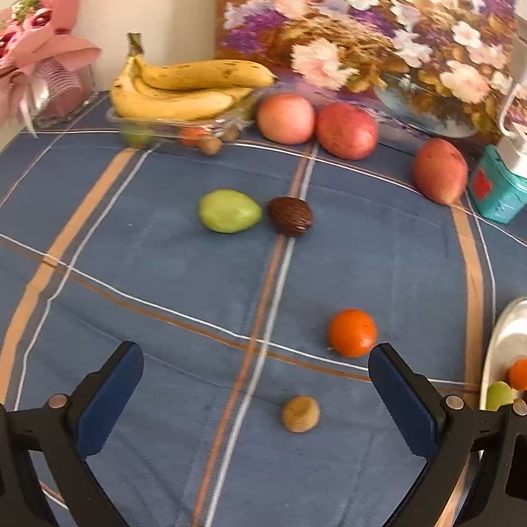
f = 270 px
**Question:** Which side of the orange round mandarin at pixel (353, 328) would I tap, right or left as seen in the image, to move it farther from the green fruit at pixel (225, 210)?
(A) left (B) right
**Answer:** (A)

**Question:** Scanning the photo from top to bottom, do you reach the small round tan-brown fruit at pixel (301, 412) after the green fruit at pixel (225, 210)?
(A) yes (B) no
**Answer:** (A)

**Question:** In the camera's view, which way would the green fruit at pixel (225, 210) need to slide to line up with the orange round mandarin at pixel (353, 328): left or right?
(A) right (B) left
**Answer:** (A)

